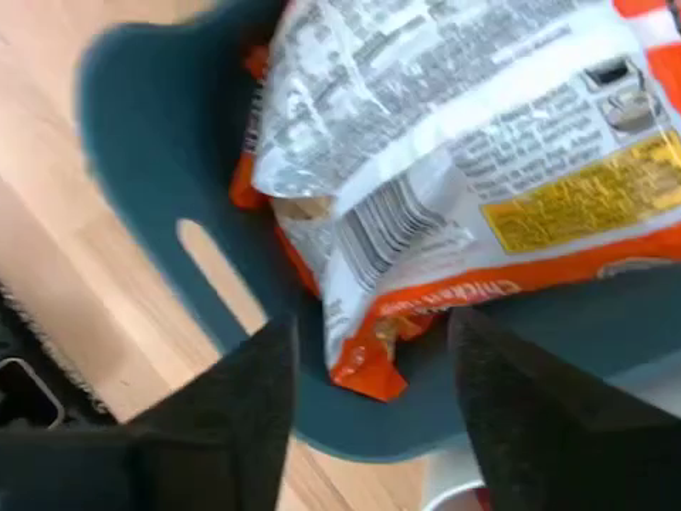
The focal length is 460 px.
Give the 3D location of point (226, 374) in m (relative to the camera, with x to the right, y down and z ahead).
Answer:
(-0.018, 0.019, 0.072)

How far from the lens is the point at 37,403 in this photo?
22.4cm

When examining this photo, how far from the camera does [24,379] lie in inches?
8.86

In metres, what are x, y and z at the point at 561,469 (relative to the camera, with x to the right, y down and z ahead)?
(0.030, 0.029, 0.063)

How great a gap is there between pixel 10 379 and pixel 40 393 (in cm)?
1.5

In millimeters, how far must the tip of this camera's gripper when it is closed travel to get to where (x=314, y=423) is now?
43

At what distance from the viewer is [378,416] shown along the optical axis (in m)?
0.14

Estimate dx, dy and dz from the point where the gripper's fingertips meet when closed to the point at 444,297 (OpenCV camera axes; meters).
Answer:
(0.021, -0.007, 0.019)

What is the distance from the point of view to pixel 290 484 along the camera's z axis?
0.26m

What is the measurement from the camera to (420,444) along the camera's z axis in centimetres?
13.2

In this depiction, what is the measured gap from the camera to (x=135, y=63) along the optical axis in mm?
117

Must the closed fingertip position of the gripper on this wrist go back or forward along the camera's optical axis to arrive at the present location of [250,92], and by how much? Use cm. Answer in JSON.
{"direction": "forward", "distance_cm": 6.5}

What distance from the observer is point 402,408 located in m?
0.15

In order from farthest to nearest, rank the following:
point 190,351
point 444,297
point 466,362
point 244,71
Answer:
point 190,351, point 244,71, point 444,297, point 466,362

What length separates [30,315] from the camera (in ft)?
0.79

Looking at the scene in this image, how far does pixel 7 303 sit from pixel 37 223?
0.175ft

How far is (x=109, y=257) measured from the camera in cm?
22.1

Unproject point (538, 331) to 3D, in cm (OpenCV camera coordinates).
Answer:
(5.9, 2.3, 13.9)

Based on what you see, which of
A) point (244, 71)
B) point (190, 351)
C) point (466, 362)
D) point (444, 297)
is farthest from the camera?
point (190, 351)

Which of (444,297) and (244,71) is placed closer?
(444,297)

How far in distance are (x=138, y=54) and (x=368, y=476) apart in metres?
0.23

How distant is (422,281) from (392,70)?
0.178 feet

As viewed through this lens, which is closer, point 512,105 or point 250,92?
point 512,105

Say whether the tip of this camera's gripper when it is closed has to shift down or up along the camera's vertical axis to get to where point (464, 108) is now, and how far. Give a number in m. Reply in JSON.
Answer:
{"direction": "up", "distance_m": 0.051}

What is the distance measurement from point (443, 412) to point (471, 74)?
0.09 meters

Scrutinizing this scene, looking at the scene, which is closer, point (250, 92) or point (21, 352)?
point (250, 92)

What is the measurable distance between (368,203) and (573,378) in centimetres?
6.2
